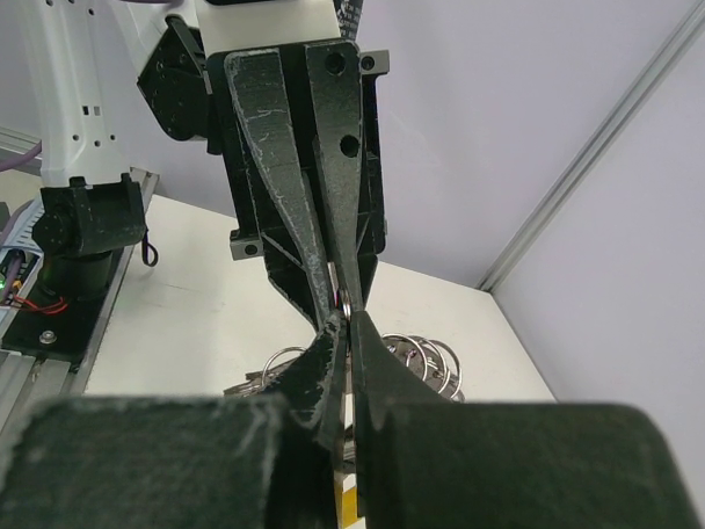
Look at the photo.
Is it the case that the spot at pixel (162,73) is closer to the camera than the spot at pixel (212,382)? yes
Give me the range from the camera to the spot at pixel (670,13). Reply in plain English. Seen from the camera, the spot at pixel (670,13) lies at a depth of 74.3 centimeters.
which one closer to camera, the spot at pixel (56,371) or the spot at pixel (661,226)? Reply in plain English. Between the spot at pixel (56,371) and the spot at pixel (661,226), the one more in the foreground is the spot at pixel (56,371).
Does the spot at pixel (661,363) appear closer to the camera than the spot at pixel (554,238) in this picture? yes
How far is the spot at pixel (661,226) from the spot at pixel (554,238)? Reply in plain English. The spot at pixel (661,226) and the spot at pixel (554,238) are 21.0 centimeters apart.
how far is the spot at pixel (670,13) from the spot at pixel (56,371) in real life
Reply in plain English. In the real scene, the spot at pixel (56,371) and the spot at pixel (670,13) are separated by 101.3 centimeters, point to point.
